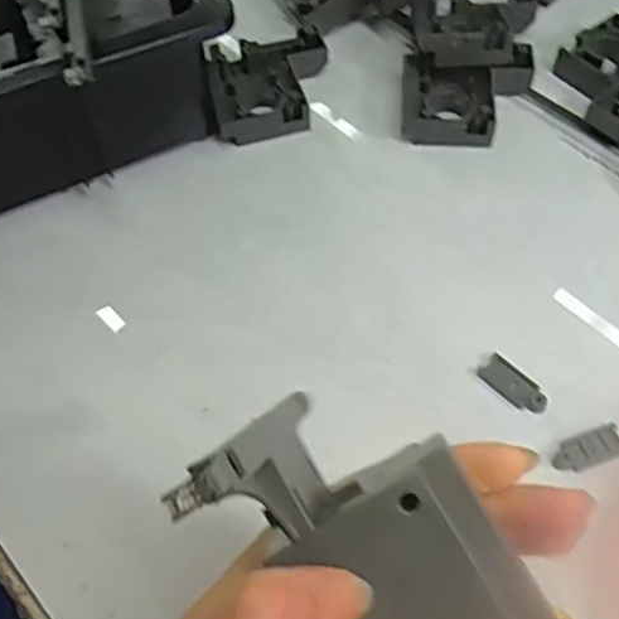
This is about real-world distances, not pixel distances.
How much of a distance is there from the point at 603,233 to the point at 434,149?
112 mm

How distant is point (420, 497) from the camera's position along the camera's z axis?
184 mm

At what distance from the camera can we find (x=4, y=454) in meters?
0.360

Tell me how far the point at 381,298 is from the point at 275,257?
6.3 centimetres

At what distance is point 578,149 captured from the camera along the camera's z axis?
44.4cm

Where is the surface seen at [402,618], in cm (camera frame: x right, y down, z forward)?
(2.4, 7.9, 18.6)

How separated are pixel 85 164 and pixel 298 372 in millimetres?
185

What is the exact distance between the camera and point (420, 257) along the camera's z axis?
402 mm

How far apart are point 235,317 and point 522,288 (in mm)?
156

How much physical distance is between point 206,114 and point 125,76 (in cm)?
7.9

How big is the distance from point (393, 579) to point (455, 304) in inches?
8.64

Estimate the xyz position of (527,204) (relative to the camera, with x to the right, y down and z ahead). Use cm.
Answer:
(12.7, -6.1, 42.1)

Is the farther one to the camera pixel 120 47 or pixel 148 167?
pixel 148 167

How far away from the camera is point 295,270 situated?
15.71 inches

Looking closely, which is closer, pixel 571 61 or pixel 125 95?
pixel 125 95

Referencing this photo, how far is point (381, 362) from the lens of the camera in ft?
1.201

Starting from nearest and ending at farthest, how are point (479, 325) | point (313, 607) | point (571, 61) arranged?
point (313, 607) → point (479, 325) → point (571, 61)

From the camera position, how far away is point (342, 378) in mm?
363

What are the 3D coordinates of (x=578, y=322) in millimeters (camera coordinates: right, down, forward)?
(141, 7, 380)

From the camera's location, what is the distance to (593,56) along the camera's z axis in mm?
467

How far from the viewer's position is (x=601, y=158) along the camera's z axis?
44.1 cm

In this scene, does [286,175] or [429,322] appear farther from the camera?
[286,175]

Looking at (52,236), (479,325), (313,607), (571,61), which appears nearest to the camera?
(313,607)
